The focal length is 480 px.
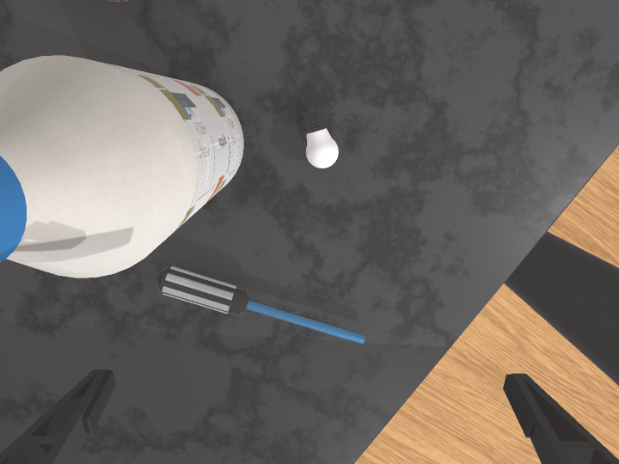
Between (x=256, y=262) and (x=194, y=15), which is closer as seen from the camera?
(x=194, y=15)

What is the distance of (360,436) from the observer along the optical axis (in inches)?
13.48

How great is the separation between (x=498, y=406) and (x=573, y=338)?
0.933 metres

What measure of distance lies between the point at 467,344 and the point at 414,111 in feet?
3.544

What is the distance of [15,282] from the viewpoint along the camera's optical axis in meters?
0.314

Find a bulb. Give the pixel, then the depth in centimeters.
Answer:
(319, 142), 27.5 centimeters

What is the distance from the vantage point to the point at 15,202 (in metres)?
0.098

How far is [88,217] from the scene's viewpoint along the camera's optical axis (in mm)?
124

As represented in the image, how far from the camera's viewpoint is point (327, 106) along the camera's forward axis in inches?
11.30

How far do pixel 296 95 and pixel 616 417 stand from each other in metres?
1.433

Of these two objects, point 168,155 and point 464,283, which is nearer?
point 168,155

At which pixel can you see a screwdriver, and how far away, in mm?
(232,300), 299 mm

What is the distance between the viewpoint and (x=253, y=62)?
11.06 inches

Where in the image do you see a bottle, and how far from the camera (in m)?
(105, 161), 0.126 m

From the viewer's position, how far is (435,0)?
27.3 centimetres

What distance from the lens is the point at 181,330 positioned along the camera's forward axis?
32.2 centimetres

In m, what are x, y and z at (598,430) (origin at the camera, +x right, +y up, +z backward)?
(0.783, -0.538, -1.309)

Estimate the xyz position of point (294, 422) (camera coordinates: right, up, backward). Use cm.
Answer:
(-1.1, -13.4, -34.0)

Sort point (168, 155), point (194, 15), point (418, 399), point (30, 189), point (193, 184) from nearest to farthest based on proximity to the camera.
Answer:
point (30, 189) < point (168, 155) < point (193, 184) < point (194, 15) < point (418, 399)

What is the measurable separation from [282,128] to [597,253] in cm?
115.7
